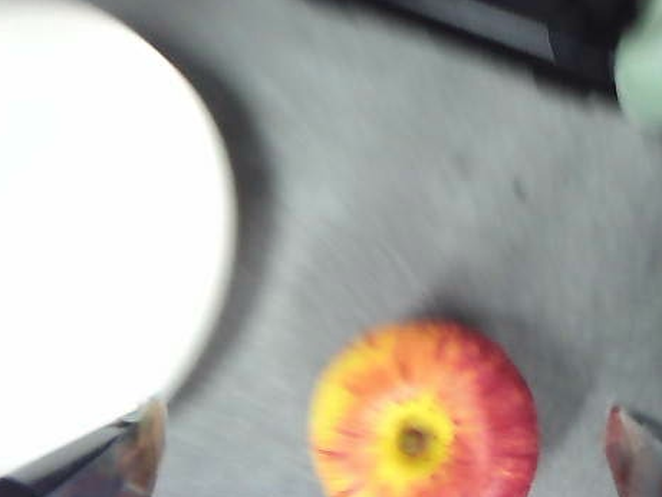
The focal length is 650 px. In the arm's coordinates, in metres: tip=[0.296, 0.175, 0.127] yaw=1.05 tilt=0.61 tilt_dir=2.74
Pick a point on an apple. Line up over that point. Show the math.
Apple: pixel (425, 428)
Spot straight below the gripper: (401, 428)
Offset right in the picture ≈ 0.008 m
Offset up in the picture ≈ 0.001 m
Picture right, in the arm's axes = (cos(yaw), sin(yaw)) = (cos(1.05), sin(1.05)) = (0.498, 0.867)
Picture up, in the arm's axes = (-sin(yaw), cos(yaw)) = (-0.867, 0.498)
Move = offset right × picture right + offset up × picture up = 0.008 × (0.498, 0.867) + 0.001 × (-0.867, 0.498) = (0.003, 0.007) m
Target = tip + move = (0.296, 0.175) + (0.003, 0.007) = (0.299, 0.182) m
Distance to move = √(0.003² + 0.007²) = 0.008 m
Already lined up (within 0.02 m)? 0.008 < 0.02, so yes
